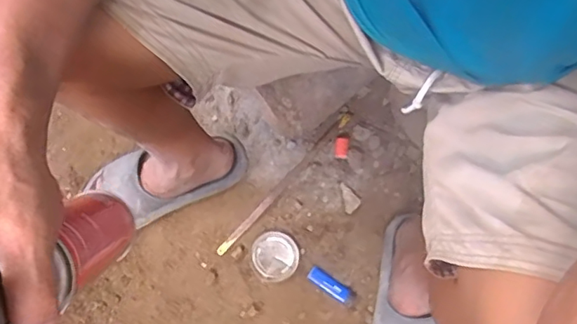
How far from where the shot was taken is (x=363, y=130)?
34.56 inches

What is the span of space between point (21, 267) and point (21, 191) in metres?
0.04

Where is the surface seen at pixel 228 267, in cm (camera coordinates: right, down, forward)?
(-9.5, 16.8, 85.5)

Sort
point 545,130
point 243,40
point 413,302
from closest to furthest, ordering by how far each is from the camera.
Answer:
1. point 545,130
2. point 243,40
3. point 413,302

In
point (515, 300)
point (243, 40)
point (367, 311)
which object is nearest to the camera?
point (515, 300)

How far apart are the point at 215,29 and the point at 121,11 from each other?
0.286 feet

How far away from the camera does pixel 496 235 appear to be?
1.346ft

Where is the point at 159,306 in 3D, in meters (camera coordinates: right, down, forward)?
(-0.204, 0.230, 0.854)

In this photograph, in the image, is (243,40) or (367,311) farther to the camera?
(367,311)

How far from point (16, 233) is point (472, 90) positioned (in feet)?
1.35

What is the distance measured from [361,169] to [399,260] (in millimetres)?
179

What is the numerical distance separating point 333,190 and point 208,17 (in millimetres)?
466

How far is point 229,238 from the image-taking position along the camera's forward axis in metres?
0.86

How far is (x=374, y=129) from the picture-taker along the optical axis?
88.4cm

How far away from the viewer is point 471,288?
418mm

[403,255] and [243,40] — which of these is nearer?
[243,40]

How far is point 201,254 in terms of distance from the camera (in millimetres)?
860

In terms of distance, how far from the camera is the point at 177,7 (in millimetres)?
436

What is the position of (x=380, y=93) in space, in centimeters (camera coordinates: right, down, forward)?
(15.1, -11.3, 89.0)

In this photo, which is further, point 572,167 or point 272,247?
point 272,247

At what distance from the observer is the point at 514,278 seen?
37.6cm

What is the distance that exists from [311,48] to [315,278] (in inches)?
16.13

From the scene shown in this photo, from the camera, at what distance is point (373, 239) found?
861mm
